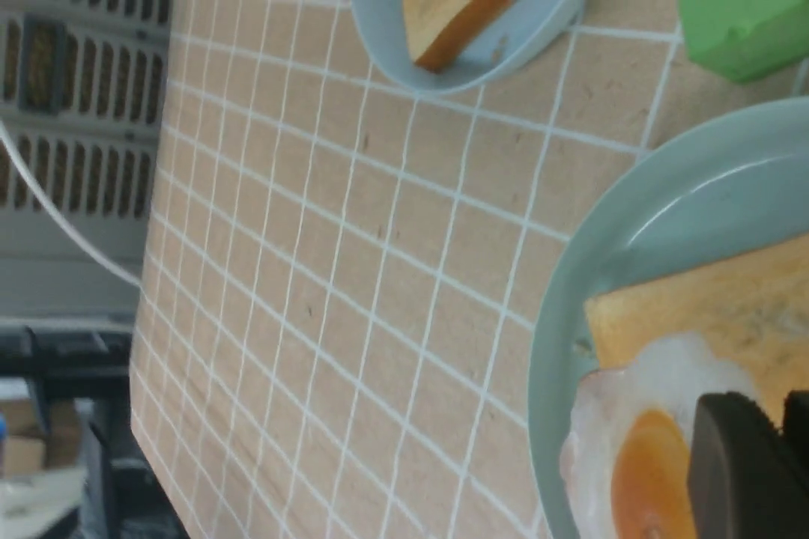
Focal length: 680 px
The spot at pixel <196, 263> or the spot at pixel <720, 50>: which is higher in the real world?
spot at pixel <720, 50>
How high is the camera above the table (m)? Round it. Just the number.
0.21
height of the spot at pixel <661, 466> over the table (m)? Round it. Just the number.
0.08
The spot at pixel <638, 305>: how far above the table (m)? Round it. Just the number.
0.02
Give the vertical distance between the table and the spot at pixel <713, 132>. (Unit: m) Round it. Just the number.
0.02
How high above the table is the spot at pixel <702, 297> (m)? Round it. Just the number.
0.02
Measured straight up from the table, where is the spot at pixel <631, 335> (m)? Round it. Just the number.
0.02
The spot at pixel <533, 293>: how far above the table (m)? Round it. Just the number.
0.00
